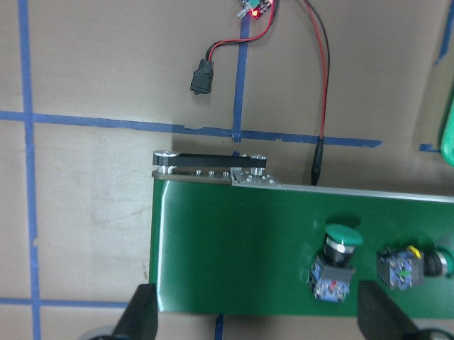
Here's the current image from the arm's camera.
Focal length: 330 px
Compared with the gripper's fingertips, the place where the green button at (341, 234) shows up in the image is higher.
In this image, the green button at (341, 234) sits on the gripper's right.
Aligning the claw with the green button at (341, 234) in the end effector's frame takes 4.1 inches right and 1.1 inches down.
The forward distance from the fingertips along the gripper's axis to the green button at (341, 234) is 7.1 inches.
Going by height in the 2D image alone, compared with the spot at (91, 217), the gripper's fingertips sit lower.
